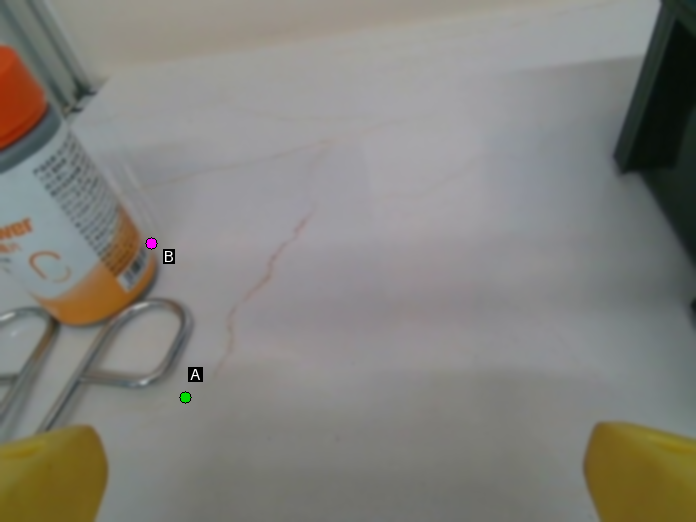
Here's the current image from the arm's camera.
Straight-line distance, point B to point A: 103 millimeters.
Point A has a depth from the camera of 186 millimeters.
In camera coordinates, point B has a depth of 256 millimeters.
